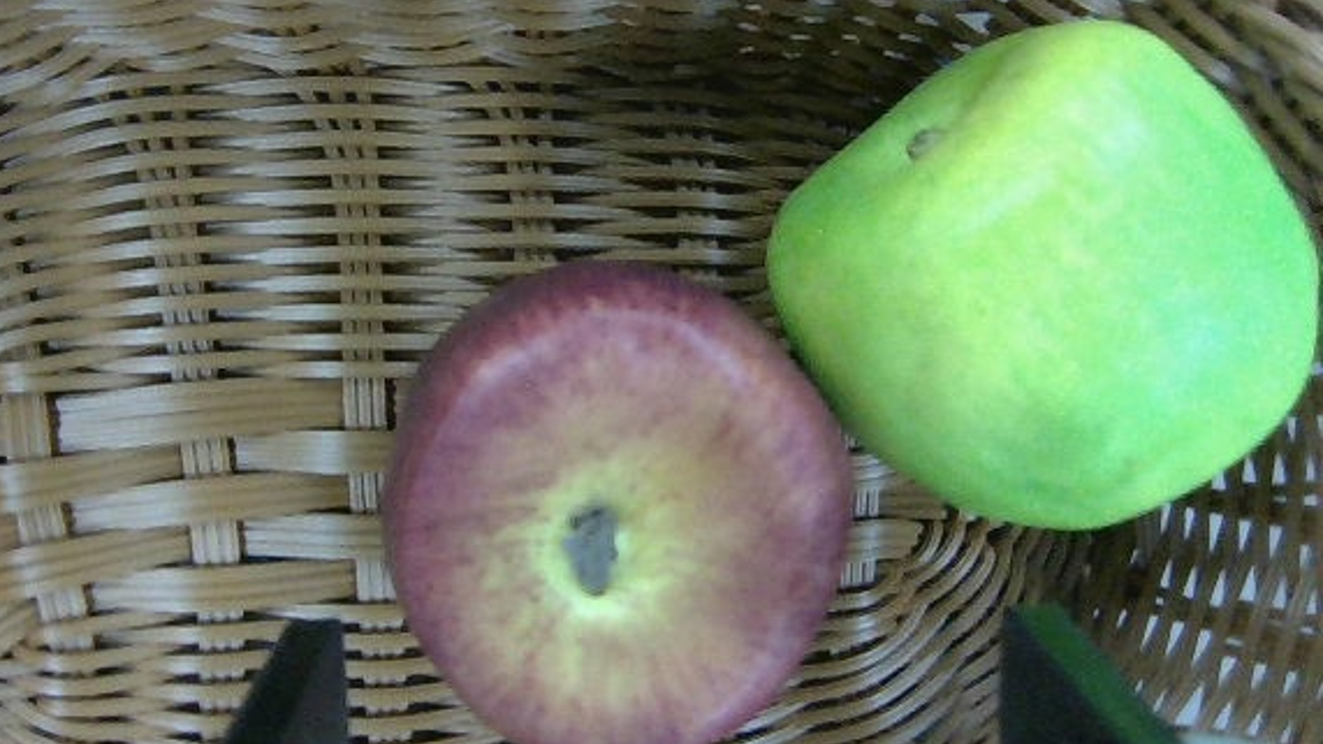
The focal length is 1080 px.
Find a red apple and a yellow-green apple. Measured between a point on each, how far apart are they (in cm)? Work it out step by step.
Red apple: pixel (617, 508), depth ≈ 15.3 cm
Yellow-green apple: pixel (1046, 274), depth ≈ 16.2 cm
Offset in the image plane ≈ 7.3 cm
Depth offset = 16.2 − 15.3 = 0.9 cm
Distance = √(offset in the image plane² + depth offset²) = √(7.3² + 0.9²) = 7.4 cm
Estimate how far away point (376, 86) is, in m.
0.21
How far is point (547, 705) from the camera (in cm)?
15.2
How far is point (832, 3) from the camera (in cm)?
20.8
